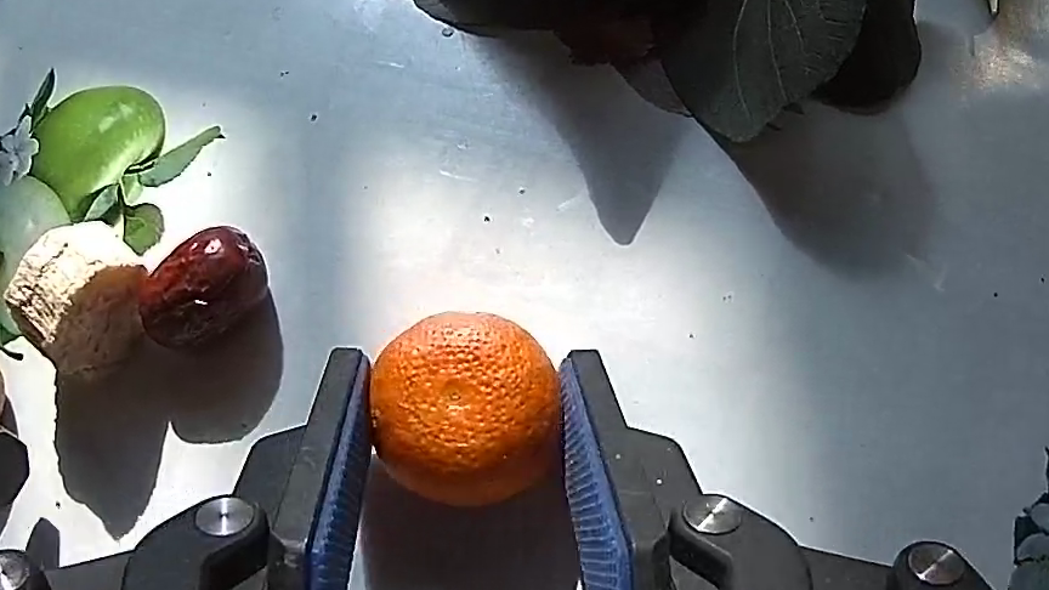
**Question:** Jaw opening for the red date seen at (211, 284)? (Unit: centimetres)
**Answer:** roughly 1.8 centimeters

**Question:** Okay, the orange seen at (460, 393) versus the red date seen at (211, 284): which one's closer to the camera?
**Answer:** the orange

